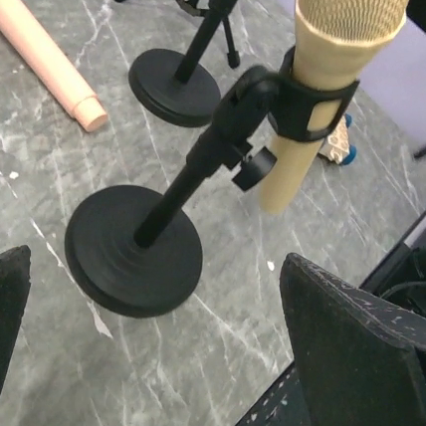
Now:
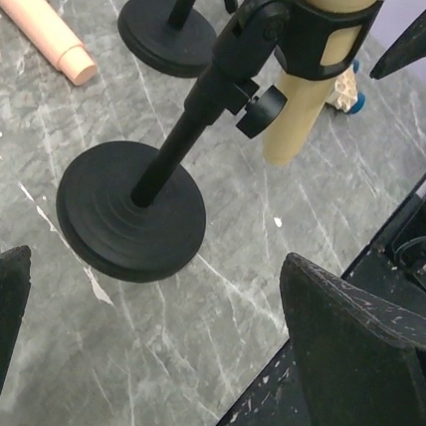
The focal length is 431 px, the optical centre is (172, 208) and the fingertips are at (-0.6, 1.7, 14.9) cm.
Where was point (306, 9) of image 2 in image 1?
[293, 86]
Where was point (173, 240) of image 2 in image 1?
[171, 279]
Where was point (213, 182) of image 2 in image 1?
[211, 226]
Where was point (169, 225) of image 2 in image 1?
[168, 265]
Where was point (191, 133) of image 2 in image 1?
[191, 183]
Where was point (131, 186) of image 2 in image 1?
[135, 227]
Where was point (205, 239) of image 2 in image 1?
[201, 279]
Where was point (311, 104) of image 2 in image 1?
[300, 160]
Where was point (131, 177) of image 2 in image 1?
[135, 219]
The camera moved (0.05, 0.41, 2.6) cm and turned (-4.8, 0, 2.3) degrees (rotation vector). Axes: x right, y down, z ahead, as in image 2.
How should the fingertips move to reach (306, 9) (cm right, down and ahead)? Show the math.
Match in image 1: (293, 86)
Lens distortion: small
Corrected for the turn = (293, 86) rotated by (4.8, 0, -2.3) degrees = (291, 41)
Disparity in y = 41 - 9 = 32 px
Pixels from centre = 41 - 208 = -167 px
Depth = (focal length * move down - pixels from centre * move ahead) / disparity = (431 * 0.41 - (-167) * 2.6) / 32 = (176.71 - (-434.2)) / 32 = 610.91 / 32 = 19.1 cm
Right of the camera = (x - centre x) * depth / focal length = (306 - 172) * 19.1 / 431 = 5.9 cm
Down from the camera = (y - centre y) * depth / focal length = (9 - 208) * 19.1 / 431 = -8.8 cm
Offset = (right, down, depth) - fingertips = (5.9, -8.8, 19.1) - (-0.6, 1.7, 14.9) = (6.5, -10.5, 4.2) cm
Is that point where the fingertips would close? no
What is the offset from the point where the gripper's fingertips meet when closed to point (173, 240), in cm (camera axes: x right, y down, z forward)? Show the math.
Match in image 1: (171, 279)
Lens distortion: small
Corrected for the turn = (171, 279) rotated by (4.8, 0, -2.3) degrees = (173, 242)
Disparity in y = 242 - 240 = 2 px, too small to triangulate
Estimated depth: about 31.6 cm
Right of the camera = (x - centre x) * depth / focal length = (173 - 172) * 31.6 / 431 = 0.1 cm
Down from the camera = (y - centre y) * depth / focal length = (240 - 208) * 31.6 / 431 = 2.3 cm
Offset = (right, down, depth) - fingertips = (0.1, 2.3, 31.6) - (-0.6, 1.7, 14.9) = (0.7, 0.6, 16.7) cm
Is that point where the fingertips would close? no
